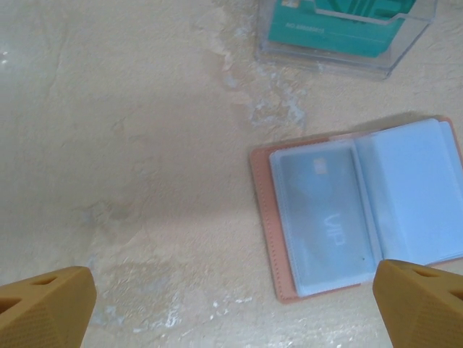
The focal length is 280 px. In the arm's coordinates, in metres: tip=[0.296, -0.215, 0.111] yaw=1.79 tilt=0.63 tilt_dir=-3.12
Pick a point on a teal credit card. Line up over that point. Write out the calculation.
Teal credit card: pixel (298, 25)
Going straight down, the gripper lands at: (209, 247)
Gap right in the picture ≈ 0.055 m
Gap up in the picture ≈ 0.147 m
Picture right, in the arm's axes = (cos(yaw), sin(yaw)) = (cos(1.79), sin(1.79)) = (-0.217, 0.976)
Picture up, in the arm's axes = (-sin(yaw), cos(yaw)) = (-0.976, -0.217)
Move = gap right × picture right + gap up × picture up = 0.055 × (-0.217, 0.976) + 0.147 × (-0.976, -0.217) = (-0.155, 0.022) m
Goal = tip + move = (0.296, -0.215) + (-0.155, 0.022) = (0.141, -0.193) m
Length of the move = √((-0.155)² + 0.022²) = 0.157 m
Already lined up (within 0.02 m)? 0.157 ≥ 0.02, so no
